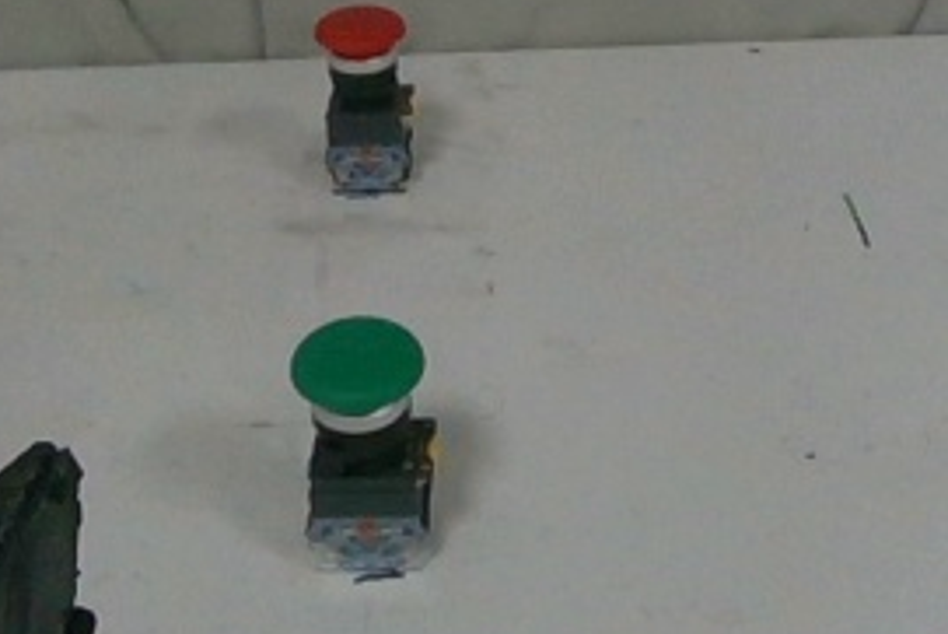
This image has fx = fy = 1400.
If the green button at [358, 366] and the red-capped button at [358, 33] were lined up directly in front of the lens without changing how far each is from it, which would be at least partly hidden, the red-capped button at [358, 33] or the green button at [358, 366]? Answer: the red-capped button
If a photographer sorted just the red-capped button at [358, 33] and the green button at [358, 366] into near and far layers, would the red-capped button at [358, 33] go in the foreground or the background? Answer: the background
